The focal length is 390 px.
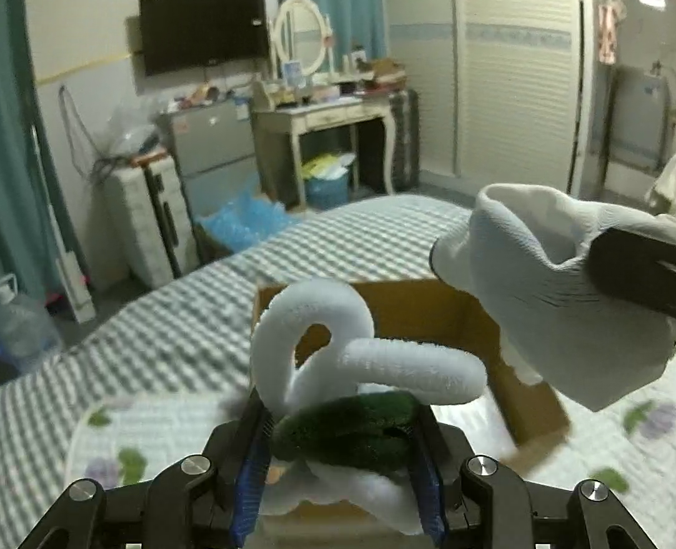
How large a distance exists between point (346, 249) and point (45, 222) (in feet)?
5.615

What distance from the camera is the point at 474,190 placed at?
2.417m

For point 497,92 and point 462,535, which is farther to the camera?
point 497,92

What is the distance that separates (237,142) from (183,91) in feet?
1.513

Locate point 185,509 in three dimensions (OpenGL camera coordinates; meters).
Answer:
(-0.029, -0.045, -0.060)

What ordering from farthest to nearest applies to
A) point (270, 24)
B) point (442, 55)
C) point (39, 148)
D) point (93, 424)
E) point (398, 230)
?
point (442, 55) > point (270, 24) > point (39, 148) > point (398, 230) > point (93, 424)

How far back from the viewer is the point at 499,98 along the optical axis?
79.48 inches

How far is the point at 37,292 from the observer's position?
155.7 cm

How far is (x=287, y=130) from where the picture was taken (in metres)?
1.846

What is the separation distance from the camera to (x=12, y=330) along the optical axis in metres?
1.055

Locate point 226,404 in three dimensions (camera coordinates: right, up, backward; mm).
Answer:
(-106, -123, -341)

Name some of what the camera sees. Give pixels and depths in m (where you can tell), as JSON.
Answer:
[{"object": "cloth", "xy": [558, 307]}, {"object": "checked bed", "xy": [27, 426], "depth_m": 0.291}, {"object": "plush toy", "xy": [358, 370], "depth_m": 0.078}, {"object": "box", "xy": [440, 313], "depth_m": 0.369}]

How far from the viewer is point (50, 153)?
4.528 ft

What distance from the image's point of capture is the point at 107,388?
344 millimetres

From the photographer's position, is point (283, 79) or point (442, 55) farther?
point (442, 55)

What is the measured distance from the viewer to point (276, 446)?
0.280ft

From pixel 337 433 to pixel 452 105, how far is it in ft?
8.549

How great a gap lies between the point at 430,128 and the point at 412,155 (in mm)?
272
